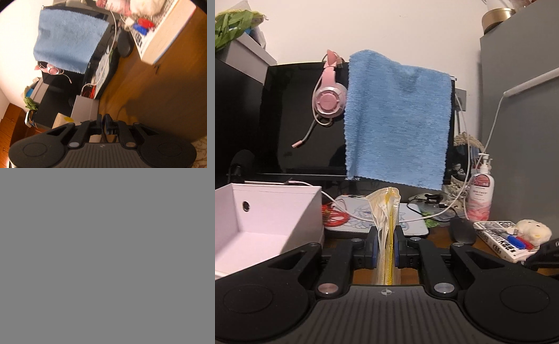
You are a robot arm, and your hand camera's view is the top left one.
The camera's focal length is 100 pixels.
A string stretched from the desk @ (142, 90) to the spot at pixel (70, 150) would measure fourteen centimetres.
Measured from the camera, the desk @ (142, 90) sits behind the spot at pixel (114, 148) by nine centimetres.
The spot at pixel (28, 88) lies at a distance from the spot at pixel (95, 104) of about sixty-nine centimetres.
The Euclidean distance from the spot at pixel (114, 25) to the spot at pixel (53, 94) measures sixty-six centimetres.
